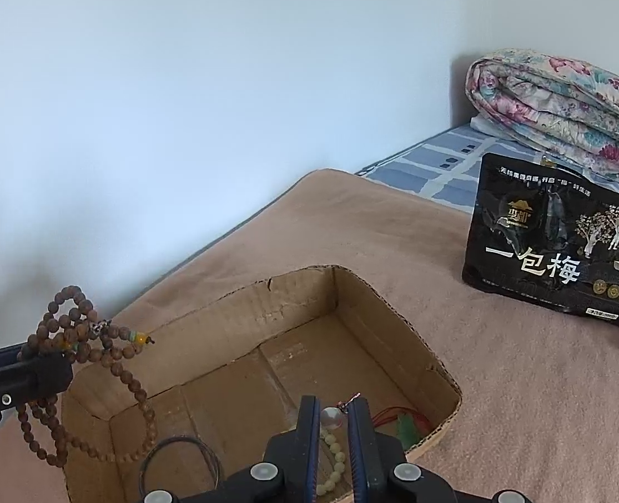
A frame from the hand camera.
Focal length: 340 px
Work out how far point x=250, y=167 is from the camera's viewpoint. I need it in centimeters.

48.2 centimetres, roughly.

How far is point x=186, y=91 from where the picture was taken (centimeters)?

36.5 centimetres.

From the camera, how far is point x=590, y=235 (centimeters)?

Approximately 25.9 centimetres.

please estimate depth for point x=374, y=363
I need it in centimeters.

Point x=374, y=363 sits about 26.8 centimetres away.

